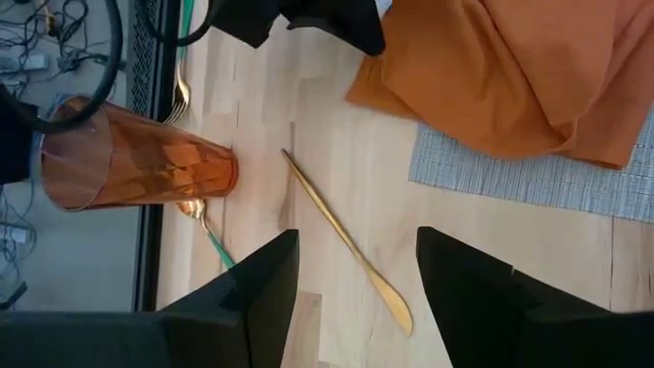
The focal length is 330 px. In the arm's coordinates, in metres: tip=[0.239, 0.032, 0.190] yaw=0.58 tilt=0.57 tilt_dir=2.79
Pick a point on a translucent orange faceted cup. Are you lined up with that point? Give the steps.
Translucent orange faceted cup: pixel (134, 166)
Spot straight below the gripper: (422, 228)
Gap right in the picture ≈ -0.205 m
Gap up in the picture ≈ 0.051 m
Picture right, in the arm's axes = (cos(yaw), sin(yaw)) = (cos(0.58), sin(0.58)) = (0.836, 0.548)
Picture up, in the arm's axes = (-sin(yaw), cos(yaw)) = (-0.548, 0.836)
Move = gap right * picture right + gap up * picture up = -0.205 * (0.836, 0.548) + 0.051 * (-0.548, 0.836) = (-0.199, -0.070) m
Target = tip + move = (0.239, 0.032) + (-0.199, -0.070) = (0.040, -0.038) m
Length of the move = sqrt((-0.199)^2 + (-0.070)^2) = 0.211 m
Lined up (within 0.02 m)? 0.211 >= 0.02, so no
